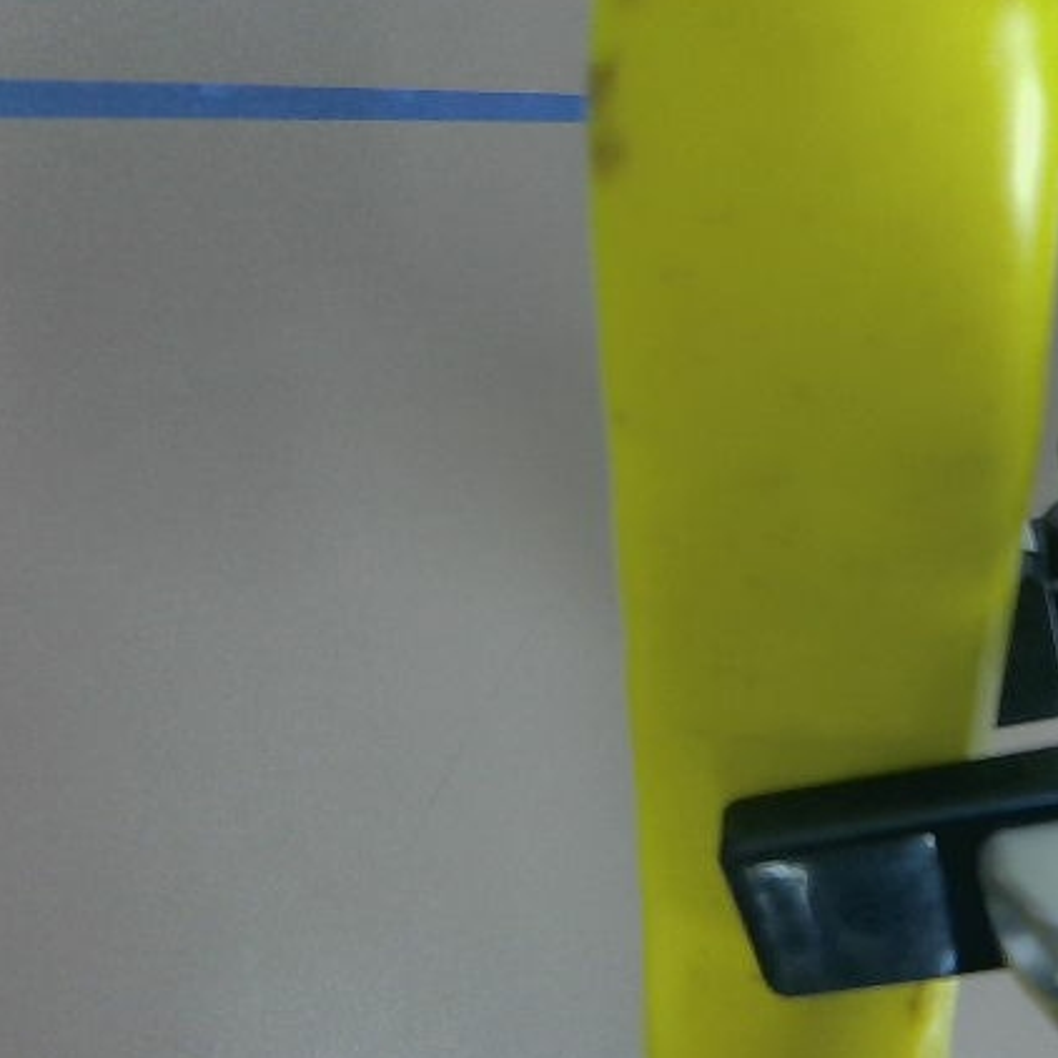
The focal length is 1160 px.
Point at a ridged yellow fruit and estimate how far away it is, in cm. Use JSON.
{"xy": [831, 134], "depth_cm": 9.8}
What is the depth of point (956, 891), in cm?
12.0
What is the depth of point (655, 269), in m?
0.11
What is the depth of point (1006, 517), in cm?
11.8
